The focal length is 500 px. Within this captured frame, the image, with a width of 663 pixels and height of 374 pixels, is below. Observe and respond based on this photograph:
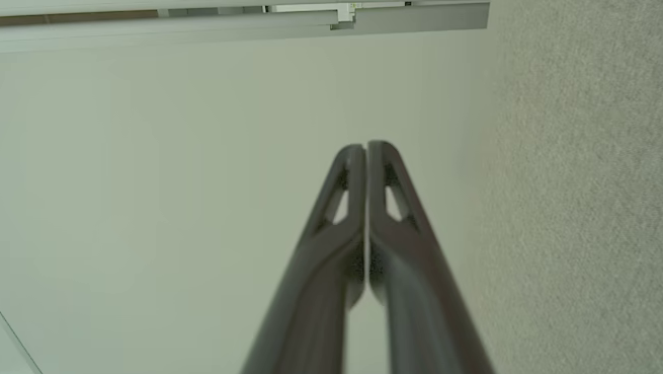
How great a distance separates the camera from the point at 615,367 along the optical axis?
24.1 cm

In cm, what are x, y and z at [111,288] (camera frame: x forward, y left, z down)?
(99.4, 41.4, 18.8)

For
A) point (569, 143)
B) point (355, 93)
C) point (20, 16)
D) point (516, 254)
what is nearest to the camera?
point (569, 143)

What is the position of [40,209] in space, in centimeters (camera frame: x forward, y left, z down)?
(85.8, 48.3, 3.5)

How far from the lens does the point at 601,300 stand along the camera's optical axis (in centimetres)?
24.5

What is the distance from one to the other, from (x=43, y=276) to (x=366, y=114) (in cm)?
67.0

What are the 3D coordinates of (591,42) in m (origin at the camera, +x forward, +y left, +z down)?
(0.228, -0.125, -0.069)

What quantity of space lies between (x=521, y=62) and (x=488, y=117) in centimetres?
8.6

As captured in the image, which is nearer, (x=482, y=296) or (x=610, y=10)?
(x=610, y=10)

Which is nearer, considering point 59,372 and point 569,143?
point 569,143

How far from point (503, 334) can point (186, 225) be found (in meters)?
0.63

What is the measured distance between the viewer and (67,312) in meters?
1.03

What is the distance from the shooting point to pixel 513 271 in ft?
1.20

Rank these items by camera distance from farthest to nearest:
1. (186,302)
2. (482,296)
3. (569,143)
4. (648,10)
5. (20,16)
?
1. (186,302)
2. (20,16)
3. (482,296)
4. (569,143)
5. (648,10)

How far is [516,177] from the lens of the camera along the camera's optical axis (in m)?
0.34

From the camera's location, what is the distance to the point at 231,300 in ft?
3.41

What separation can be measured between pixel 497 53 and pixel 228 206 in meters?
0.61

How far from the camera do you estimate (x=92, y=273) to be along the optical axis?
96.6 centimetres

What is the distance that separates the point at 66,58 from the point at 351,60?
15.89 inches

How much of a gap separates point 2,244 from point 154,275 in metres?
0.26

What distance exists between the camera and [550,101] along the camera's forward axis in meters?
0.28

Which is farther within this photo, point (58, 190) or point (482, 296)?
point (58, 190)

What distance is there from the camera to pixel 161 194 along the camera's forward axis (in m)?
0.85
